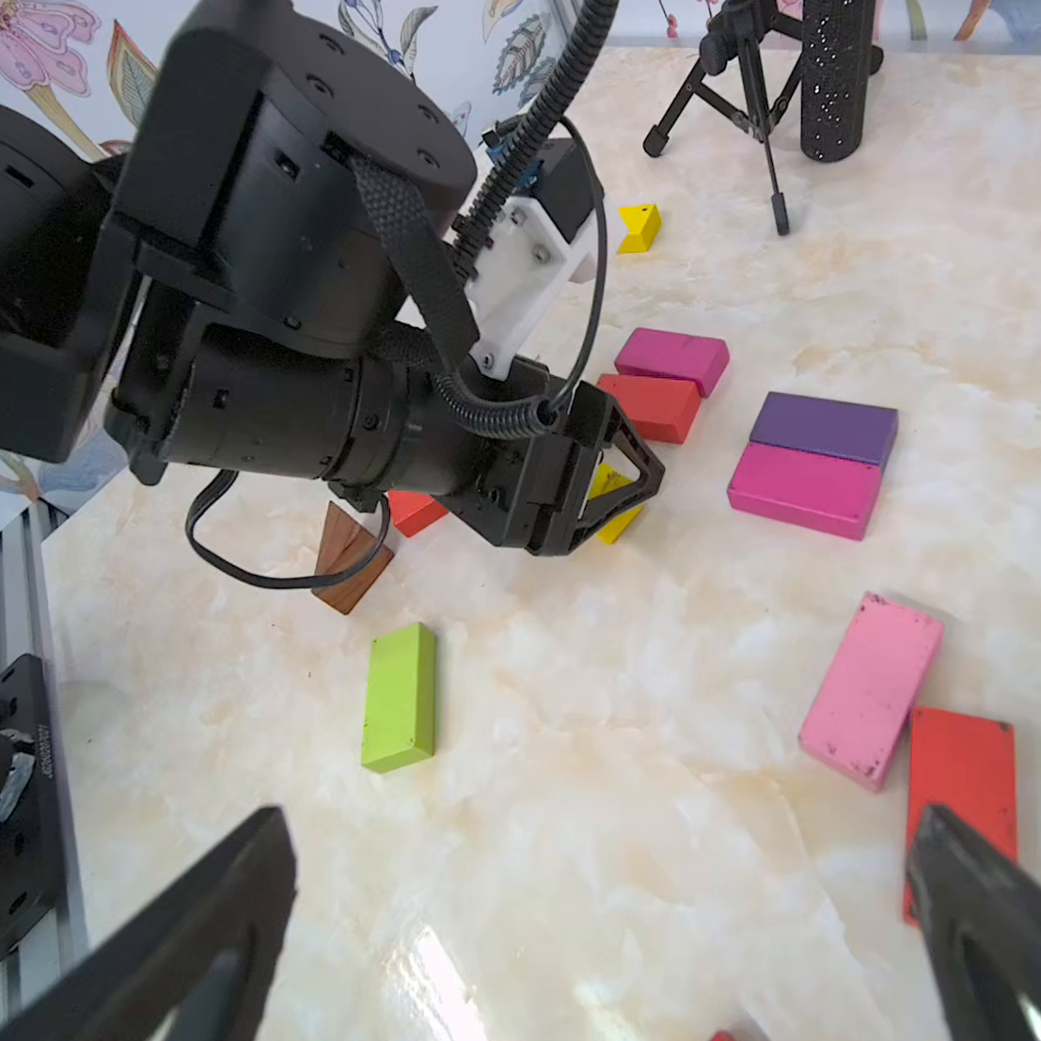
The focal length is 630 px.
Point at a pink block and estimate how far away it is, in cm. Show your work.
Pixel: (886, 653)
Endpoints: (837, 769), (903, 606)
Size in the image = sqrt((903 - 837)^2 + (769 - 606)^2) = 176 px
Actual size: about 6.1 cm
Depth = focal length * actual size / size in the image = 630 * 6.1 / 176 = 21.8 cm
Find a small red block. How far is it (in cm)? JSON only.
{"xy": [660, 402], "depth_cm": 33.9}
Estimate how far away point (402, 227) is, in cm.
14.2
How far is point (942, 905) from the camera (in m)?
0.087
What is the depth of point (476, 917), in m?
0.248
